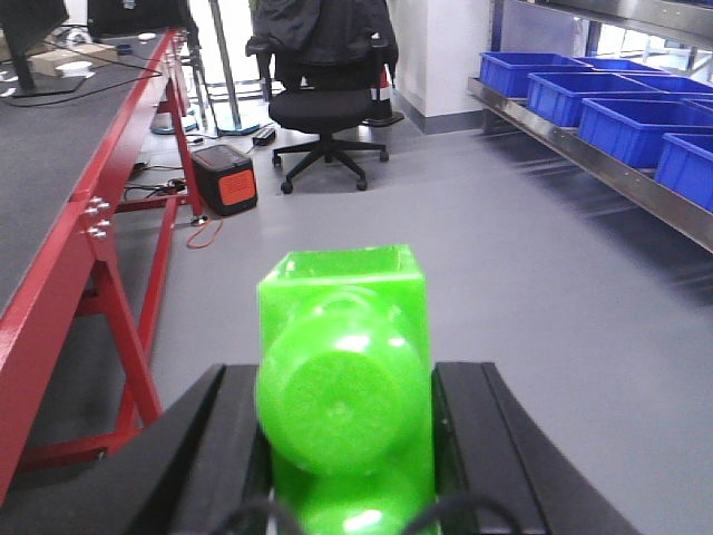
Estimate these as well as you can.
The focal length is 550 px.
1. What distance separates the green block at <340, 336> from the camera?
approx. 8.8 centimeters
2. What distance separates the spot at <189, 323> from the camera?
approx. 195.3 centimeters
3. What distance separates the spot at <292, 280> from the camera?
approx. 10.6 centimeters
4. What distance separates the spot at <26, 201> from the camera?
approx. 102.7 centimeters
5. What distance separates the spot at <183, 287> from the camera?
approx. 215.1 centimeters
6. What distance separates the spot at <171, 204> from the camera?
approx. 244.6 centimeters
